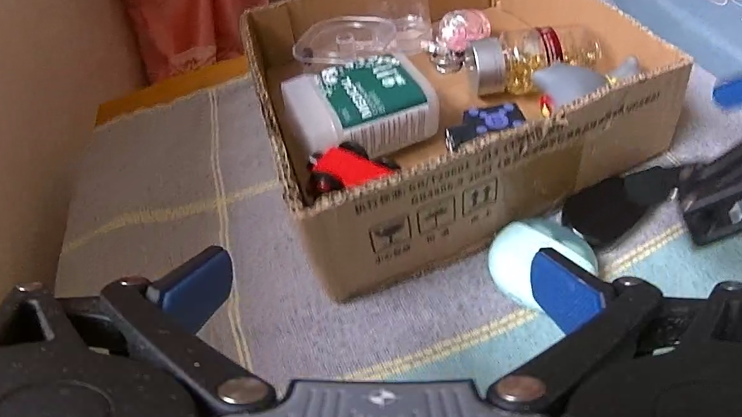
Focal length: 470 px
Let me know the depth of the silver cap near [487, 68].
0.303 m

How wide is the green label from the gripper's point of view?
0.054 m

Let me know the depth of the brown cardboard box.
0.216 m

